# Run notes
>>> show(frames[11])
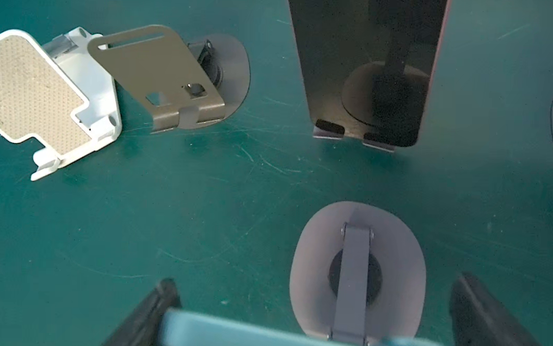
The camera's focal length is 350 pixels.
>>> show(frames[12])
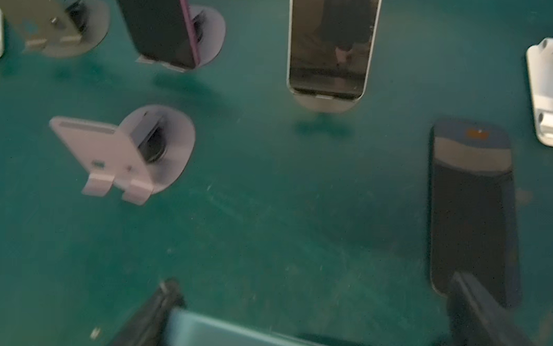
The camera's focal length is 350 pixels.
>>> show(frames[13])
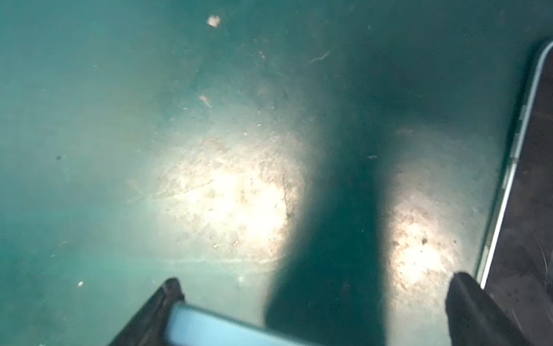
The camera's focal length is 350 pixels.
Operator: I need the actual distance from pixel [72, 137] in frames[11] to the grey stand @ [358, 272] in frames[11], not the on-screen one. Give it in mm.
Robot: 237 millimetres
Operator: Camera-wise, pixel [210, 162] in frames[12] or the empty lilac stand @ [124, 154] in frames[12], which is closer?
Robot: the empty lilac stand @ [124, 154] in frames[12]
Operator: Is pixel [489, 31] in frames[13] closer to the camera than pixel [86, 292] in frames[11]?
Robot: yep
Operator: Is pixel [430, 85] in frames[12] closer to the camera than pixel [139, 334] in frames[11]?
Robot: nope
